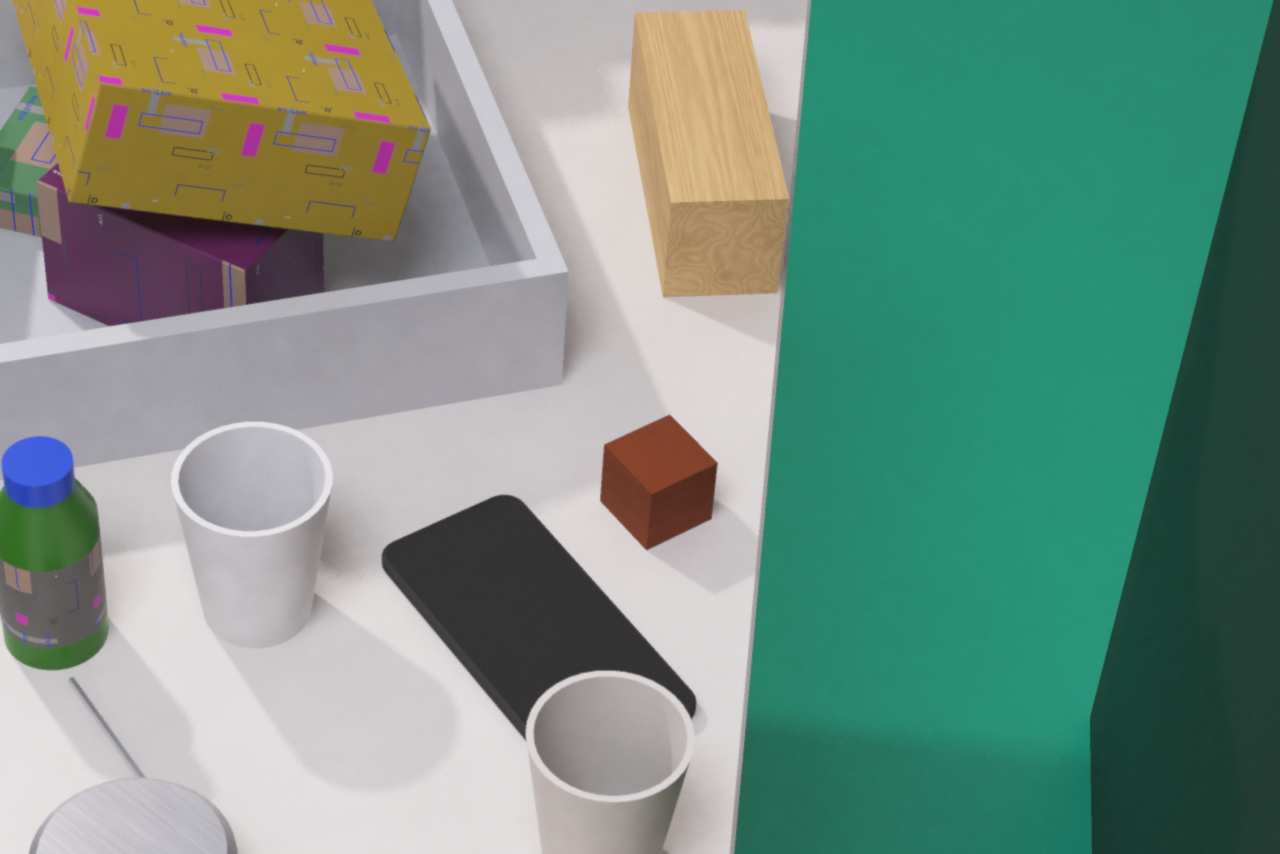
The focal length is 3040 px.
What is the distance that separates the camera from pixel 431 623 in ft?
4.52

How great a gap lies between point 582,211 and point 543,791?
44.9cm

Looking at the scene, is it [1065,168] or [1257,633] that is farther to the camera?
[1065,168]

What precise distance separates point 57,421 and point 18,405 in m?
0.02

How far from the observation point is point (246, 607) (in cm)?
134.0

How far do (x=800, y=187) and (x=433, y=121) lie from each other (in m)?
1.09

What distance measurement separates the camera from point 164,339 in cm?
139.9

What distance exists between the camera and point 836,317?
2574 mm

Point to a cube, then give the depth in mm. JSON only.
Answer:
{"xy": [658, 482], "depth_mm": 1402}

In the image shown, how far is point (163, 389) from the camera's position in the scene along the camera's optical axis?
1421 millimetres

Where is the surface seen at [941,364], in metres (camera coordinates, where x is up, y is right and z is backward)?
(0.052, 0.252, -2.541)

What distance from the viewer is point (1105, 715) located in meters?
2.19

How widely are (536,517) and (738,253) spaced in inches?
7.75

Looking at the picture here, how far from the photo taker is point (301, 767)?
4.327ft

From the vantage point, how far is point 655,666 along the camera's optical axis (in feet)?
4.47

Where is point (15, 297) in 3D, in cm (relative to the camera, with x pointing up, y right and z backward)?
(6.5, -31.2, -151.5)

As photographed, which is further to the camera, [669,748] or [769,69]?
[769,69]
